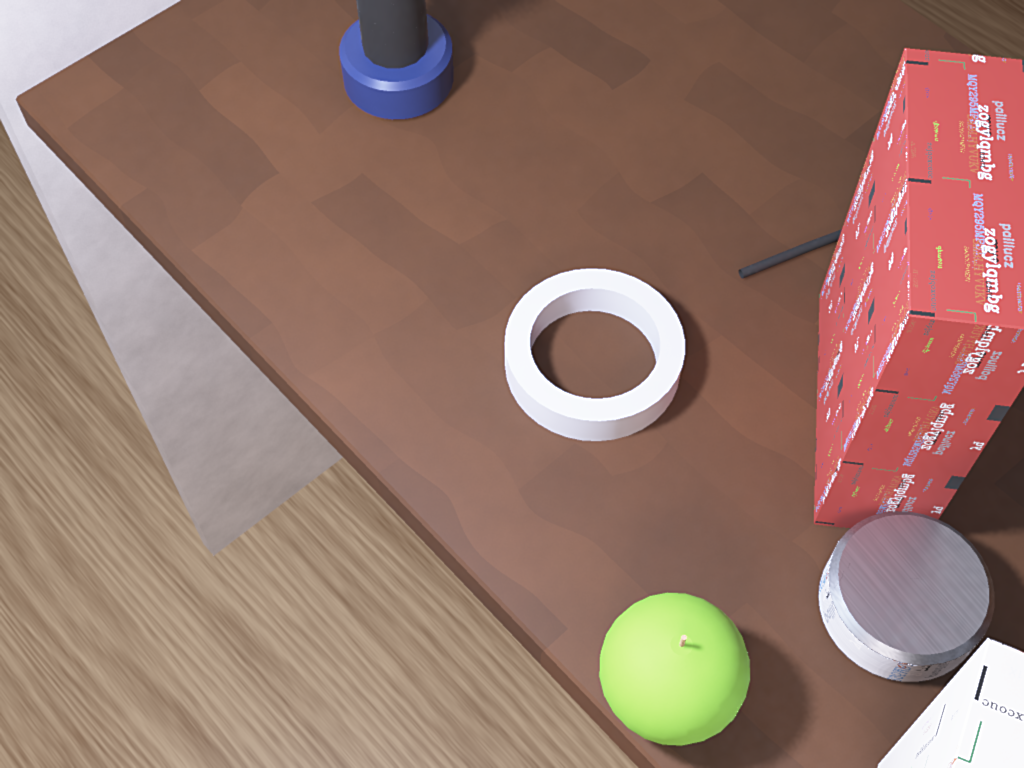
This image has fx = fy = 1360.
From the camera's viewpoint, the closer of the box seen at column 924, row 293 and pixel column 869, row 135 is the box seen at column 924, row 293.
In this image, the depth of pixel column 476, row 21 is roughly 0.951 m.
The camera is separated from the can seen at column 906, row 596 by 0.697 m.
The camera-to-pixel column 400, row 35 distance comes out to 0.857 m.
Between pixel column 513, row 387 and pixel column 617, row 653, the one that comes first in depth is pixel column 617, row 653.
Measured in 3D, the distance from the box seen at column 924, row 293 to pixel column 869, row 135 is 0.348 m.
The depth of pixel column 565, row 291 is 0.806 m.
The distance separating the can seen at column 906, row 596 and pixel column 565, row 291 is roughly 0.260 m.
